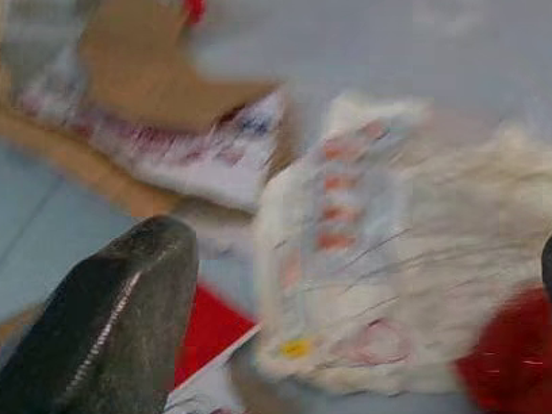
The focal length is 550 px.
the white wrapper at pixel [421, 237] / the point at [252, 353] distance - 7.2 centimeters
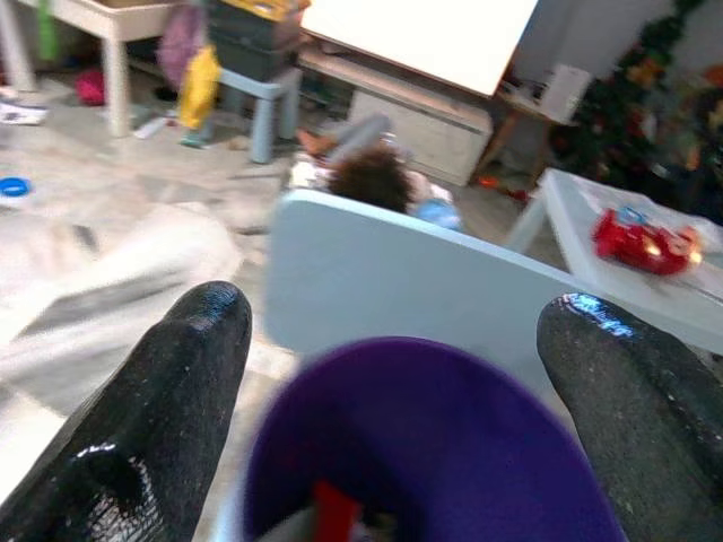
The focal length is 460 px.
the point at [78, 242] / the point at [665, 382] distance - 131.8 centimeters
